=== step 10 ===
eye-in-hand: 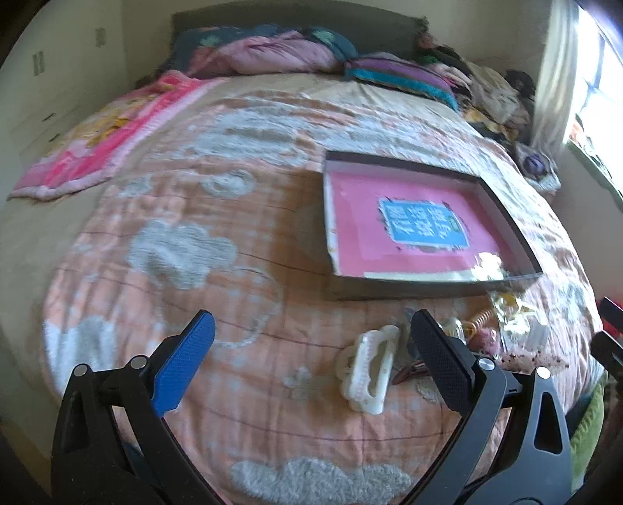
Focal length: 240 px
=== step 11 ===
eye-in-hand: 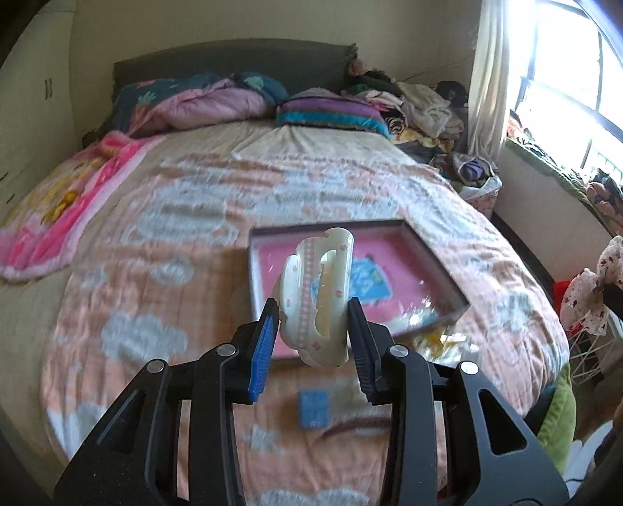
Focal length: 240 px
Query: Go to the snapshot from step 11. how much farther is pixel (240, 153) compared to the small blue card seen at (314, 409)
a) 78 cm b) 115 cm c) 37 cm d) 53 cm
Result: d) 53 cm
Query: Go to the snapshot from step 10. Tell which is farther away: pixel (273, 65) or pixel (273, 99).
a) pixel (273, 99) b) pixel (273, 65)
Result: b) pixel (273, 65)
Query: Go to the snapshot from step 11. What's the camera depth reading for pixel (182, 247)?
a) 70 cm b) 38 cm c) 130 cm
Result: b) 38 cm
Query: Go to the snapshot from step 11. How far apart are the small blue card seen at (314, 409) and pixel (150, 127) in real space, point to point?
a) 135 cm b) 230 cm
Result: a) 135 cm
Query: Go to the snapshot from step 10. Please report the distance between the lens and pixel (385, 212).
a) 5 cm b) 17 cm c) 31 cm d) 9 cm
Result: c) 31 cm
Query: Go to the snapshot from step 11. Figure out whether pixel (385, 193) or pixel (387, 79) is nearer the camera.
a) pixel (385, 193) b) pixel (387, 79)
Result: a) pixel (385, 193)
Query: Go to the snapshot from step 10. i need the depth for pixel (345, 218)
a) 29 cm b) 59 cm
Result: a) 29 cm
